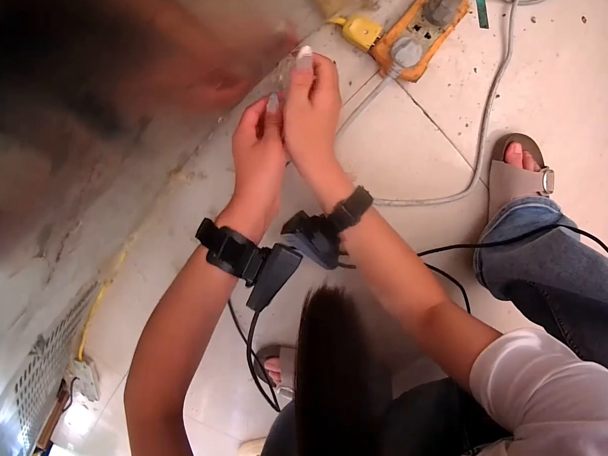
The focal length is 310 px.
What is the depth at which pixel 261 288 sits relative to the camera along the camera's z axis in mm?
295

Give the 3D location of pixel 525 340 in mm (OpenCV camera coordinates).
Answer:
(181, 101, 202)

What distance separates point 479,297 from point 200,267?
0.427 m

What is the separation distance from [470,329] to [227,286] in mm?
235

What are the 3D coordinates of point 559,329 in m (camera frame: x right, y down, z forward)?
(0.259, 0.116, 0.232)

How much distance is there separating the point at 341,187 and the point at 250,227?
0.103 m

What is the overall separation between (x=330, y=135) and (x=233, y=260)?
15.2 cm

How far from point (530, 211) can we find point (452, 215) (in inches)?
4.55

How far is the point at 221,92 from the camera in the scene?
28.6 cm

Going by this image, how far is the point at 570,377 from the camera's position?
135 millimetres

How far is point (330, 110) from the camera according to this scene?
289 millimetres

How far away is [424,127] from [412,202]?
10.5 centimetres

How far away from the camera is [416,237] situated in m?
0.426

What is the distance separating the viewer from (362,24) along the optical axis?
0.990ft

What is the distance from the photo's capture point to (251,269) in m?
0.292

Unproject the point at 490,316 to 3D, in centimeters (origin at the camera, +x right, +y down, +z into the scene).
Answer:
(30.5, 15.6, 44.0)

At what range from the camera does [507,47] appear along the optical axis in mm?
310

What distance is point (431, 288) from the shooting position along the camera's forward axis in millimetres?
310
